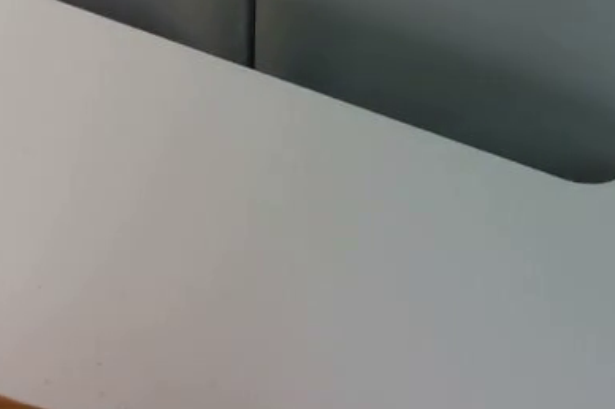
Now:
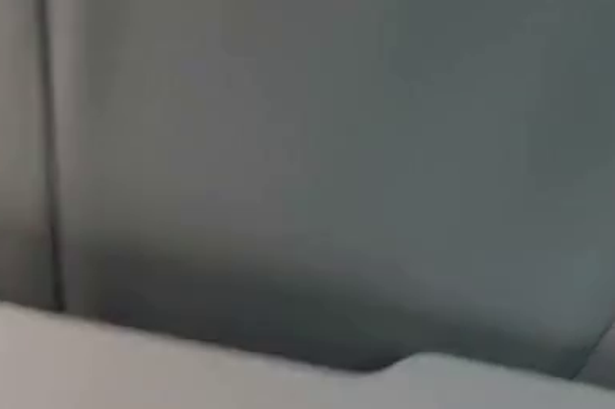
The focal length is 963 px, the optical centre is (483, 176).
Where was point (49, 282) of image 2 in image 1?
[244, 36]
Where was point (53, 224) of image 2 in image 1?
out of view
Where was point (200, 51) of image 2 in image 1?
out of view
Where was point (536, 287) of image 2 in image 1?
out of view
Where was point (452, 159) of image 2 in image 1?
out of view
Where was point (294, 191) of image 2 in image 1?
out of view
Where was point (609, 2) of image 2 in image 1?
out of view
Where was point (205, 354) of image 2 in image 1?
[408, 138]
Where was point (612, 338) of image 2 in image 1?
out of view
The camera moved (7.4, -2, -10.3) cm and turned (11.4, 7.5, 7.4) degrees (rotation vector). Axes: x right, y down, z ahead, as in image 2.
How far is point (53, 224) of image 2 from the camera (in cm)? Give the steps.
In image 1: out of view, so can't triangulate
Estimated depth ≈ 67.4 cm
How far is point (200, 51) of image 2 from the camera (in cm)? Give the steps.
In image 1: out of view, so can't triangulate
Estimated depth ≈ 55.1 cm
